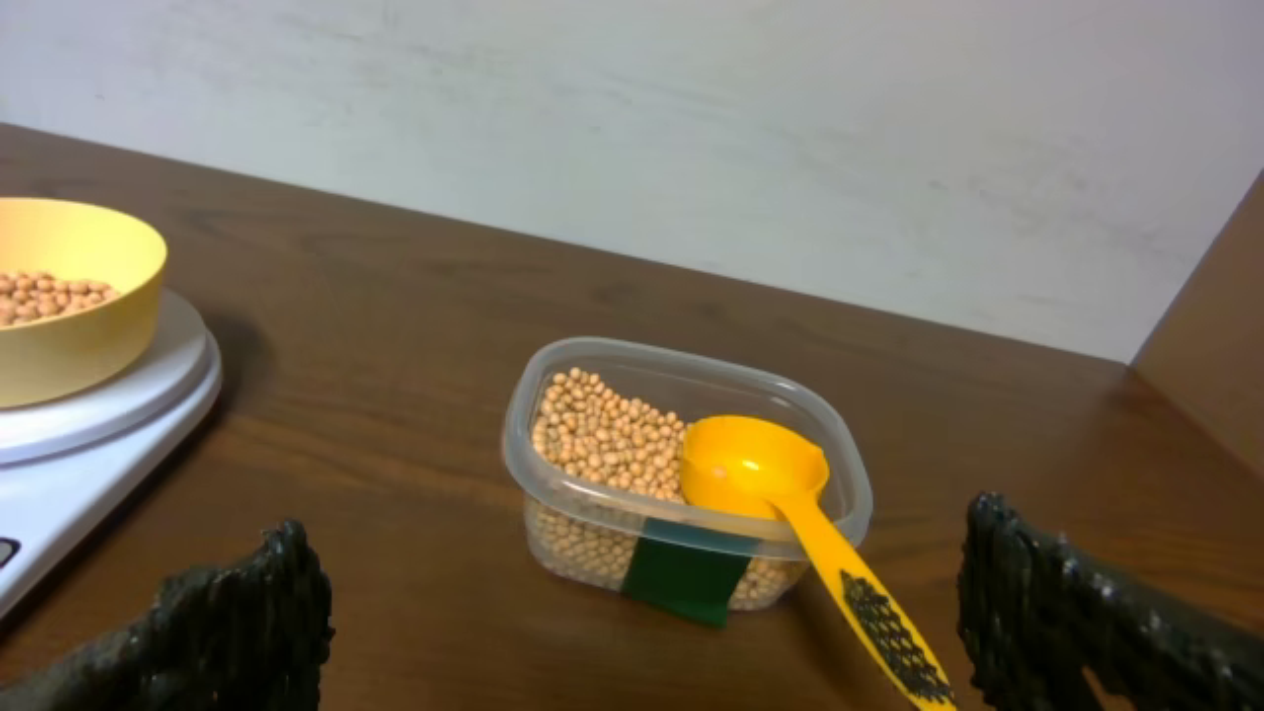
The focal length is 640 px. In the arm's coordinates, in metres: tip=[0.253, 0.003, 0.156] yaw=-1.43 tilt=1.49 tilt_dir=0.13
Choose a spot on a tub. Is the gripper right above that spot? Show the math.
Tub: pixel (565, 534)
Where the gripper would land: below the image
Error right in the image ≈ -0.001 m
Error up in the image ≈ 0.130 m
Image right, in the arm's axes = (cos(yaw), sin(yaw)) = (cos(-1.43), sin(-1.43)) = (0.140, -0.990)
Image up, in the arm's axes = (-sin(yaw), cos(yaw)) = (0.990, 0.140)
Move = error right × image right + error up × image up = -0.001 × (0.140, -0.990) + 0.130 × (0.990, 0.140) = (0.129, 0.019) m
New position = tip + move = (0.253, 0.003) + (0.129, 0.019) = (0.382, 0.022) m
Distance to move = √(0.129² + 0.019²) = 0.130 m
Lined up (within 0.02 m)? 0.130 ≥ 0.02, so no
